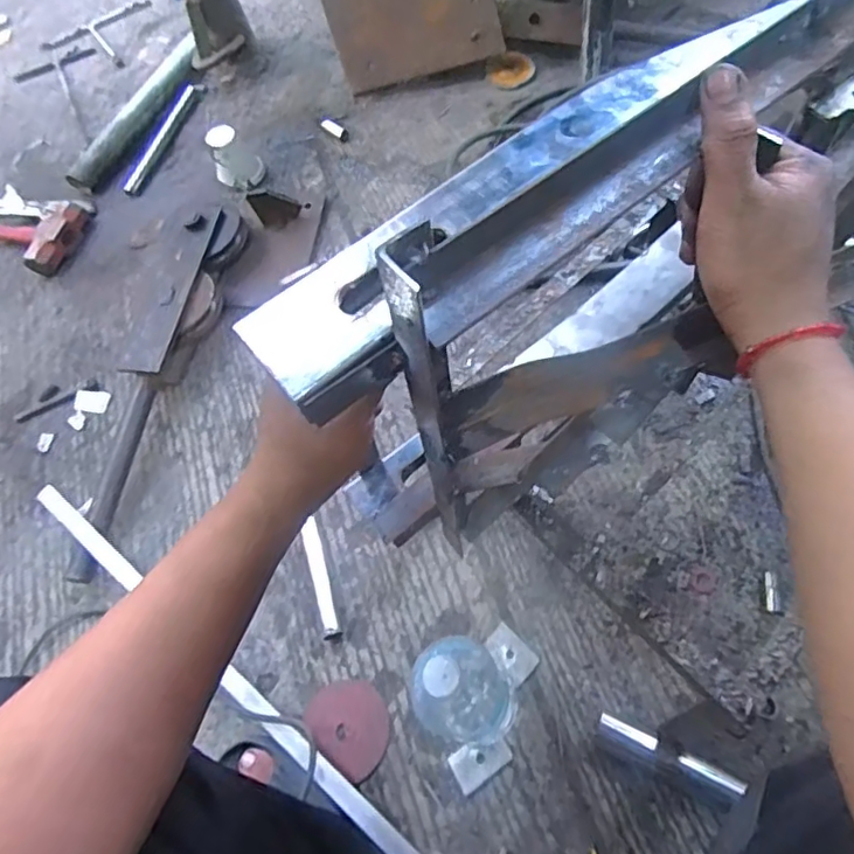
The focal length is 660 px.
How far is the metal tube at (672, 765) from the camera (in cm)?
68.1
